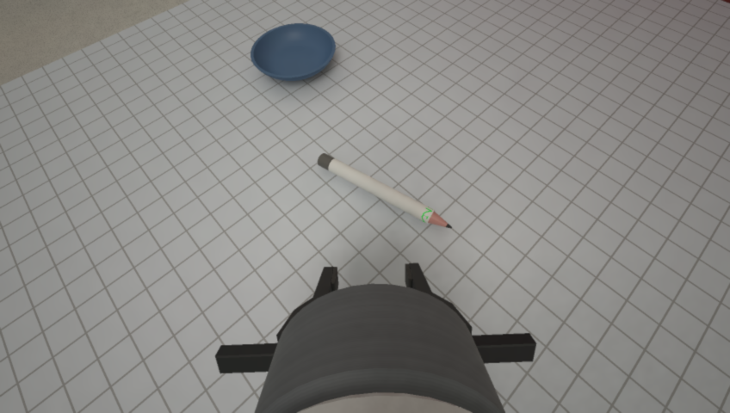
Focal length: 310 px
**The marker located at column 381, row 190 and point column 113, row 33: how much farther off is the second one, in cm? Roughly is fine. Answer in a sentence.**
With the marker located at column 381, row 190 set to zero depth, point column 113, row 33 sits at 136 centimeters.

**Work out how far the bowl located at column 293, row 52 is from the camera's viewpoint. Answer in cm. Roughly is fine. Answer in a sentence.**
The camera depth at the bowl located at column 293, row 52 is 33 centimeters.

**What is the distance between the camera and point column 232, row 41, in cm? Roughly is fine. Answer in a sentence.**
Point column 232, row 41 has a depth from the camera of 34 centimeters.

